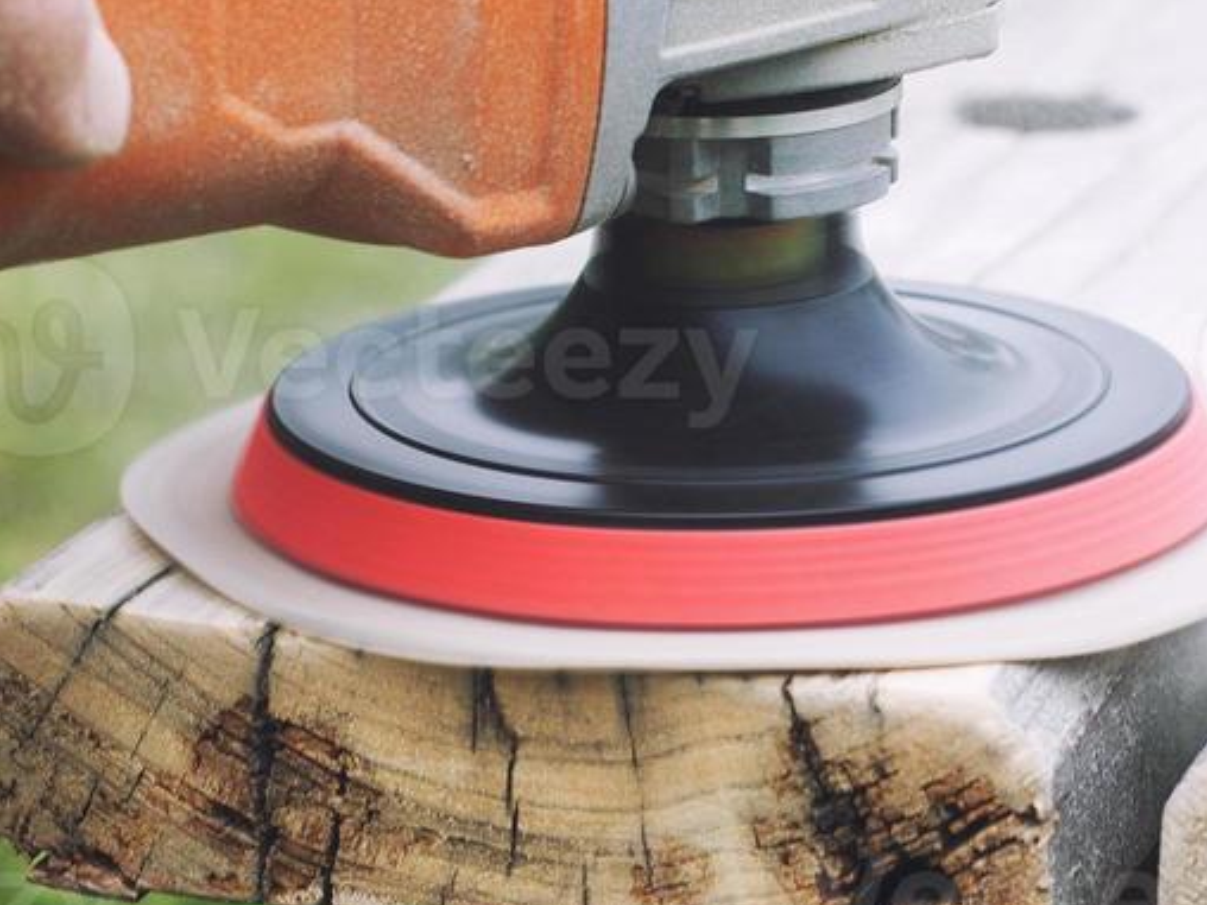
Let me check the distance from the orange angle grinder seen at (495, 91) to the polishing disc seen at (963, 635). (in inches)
Approximately 3.2 in.
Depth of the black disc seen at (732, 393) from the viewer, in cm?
The depth is 63.6 cm.
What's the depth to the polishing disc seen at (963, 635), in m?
0.591 m or so.
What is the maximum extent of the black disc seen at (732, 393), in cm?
Probably 11.3 cm.
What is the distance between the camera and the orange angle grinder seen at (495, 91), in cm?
Somewhere near 59.5 cm.
